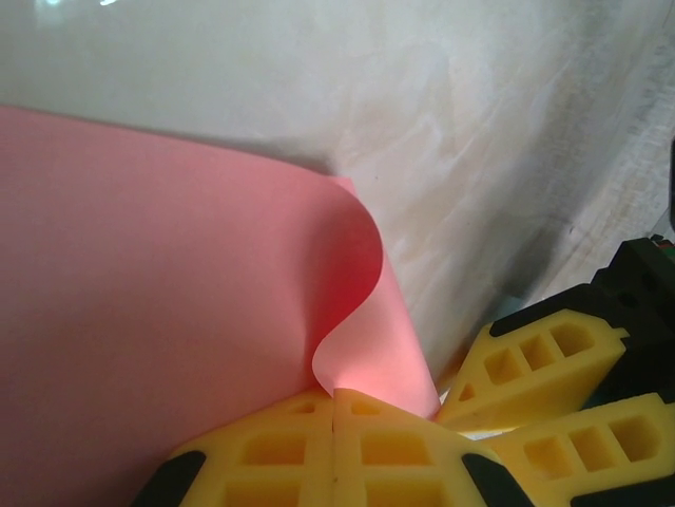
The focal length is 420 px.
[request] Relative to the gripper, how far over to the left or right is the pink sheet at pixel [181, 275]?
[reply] 2.0cm left
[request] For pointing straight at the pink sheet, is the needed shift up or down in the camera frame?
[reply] up
